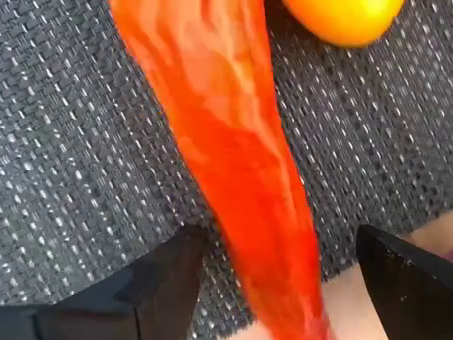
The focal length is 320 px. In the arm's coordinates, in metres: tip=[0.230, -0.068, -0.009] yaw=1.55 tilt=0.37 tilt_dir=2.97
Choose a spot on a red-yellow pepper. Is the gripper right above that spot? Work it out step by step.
Red-yellow pepper: at (195, 40)
Spot straight below the gripper: (286, 236)
Gap right in the picture ~ -0.027 m
Gap up in the picture ~ 0.051 m
Picture right, in the arm's axes = (cos(yaw), sin(yaw)) = (cos(1.55), sin(1.55)) = (0.021, 1.000)
Picture up, in the arm's axes = (-sin(yaw), cos(yaw)) = (-1.000, 0.021)
Move = gap right * picture right + gap up * picture up = -0.027 * (0.021, 1.000) + 0.051 * (-1.000, 0.021) = (-0.052, -0.026) m
New position = tip + move = (0.230, -0.068) + (-0.052, -0.026) = (0.178, -0.094) m
Distance to move = sqrt((-0.052)**2 + (-0.026)**2) = 0.058 m
Lined up (within 0.02 m)? 0.058 >= 0.02, so no
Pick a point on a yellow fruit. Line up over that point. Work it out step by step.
Yellow fruit: at (348, 23)
Spot straight below the gripper: (286, 236)
Gap right in the picture ~ 0.015 m
Gap up in the picture ~ 0.063 m
Picture right, in the arm's axes = (cos(yaw), sin(yaw)) = (cos(1.55), sin(1.55)) = (0.021, 1.000)
Picture up, in the arm's axes = (-sin(yaw), cos(yaw)) = (-1.000, 0.021)
Move = gap right * picture right + gap up * picture up = 0.015 * (0.021, 1.000) + 0.063 * (-1.000, 0.021) = (-0.063, 0.016) m
New position = tip + move = (0.230, -0.068) + (-0.063, 0.016) = (0.167, -0.052) m
Distance to move = sqrt((-0.063)**2 + 0.016**2) = 0.065 m
Lined up before the move (within 0.02 m)? 0.065 >= 0.02, so no
